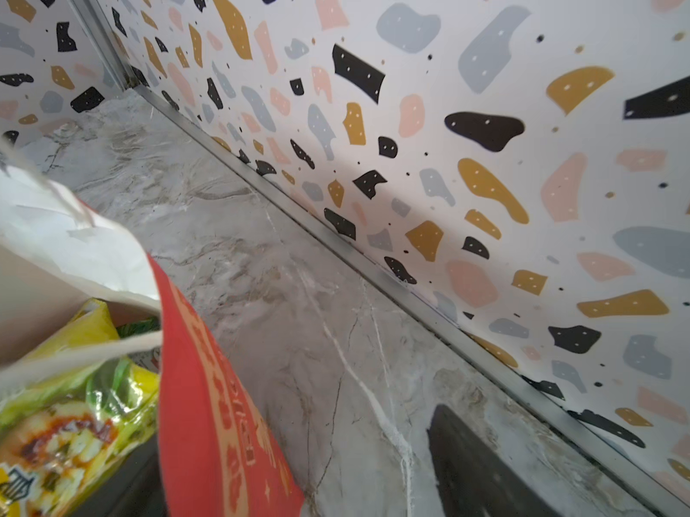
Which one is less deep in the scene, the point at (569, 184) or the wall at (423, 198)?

point at (569, 184)

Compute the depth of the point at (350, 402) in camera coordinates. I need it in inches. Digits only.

12.2

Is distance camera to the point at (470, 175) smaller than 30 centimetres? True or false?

true

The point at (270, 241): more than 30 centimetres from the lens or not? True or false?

true

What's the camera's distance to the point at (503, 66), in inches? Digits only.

7.3

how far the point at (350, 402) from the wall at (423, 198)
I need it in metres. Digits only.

0.208

